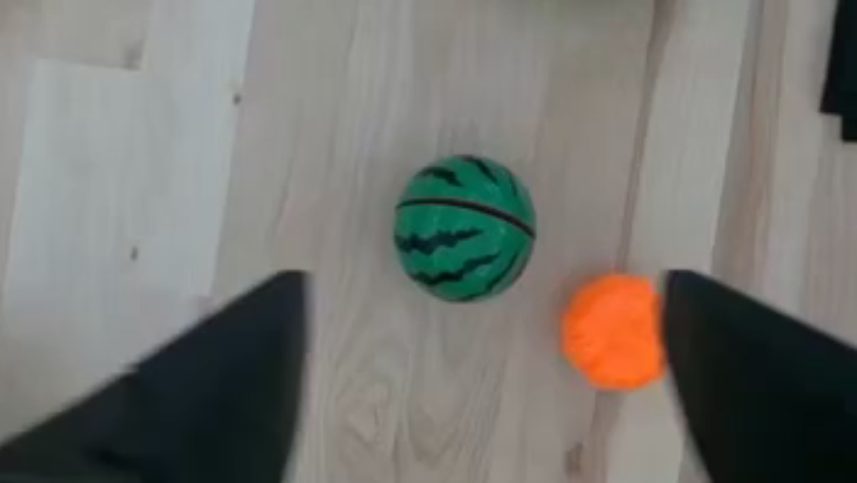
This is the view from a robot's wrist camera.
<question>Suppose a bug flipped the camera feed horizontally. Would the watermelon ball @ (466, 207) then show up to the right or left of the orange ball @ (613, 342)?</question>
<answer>right</answer>
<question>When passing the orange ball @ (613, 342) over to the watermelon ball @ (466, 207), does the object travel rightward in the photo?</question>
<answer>no</answer>
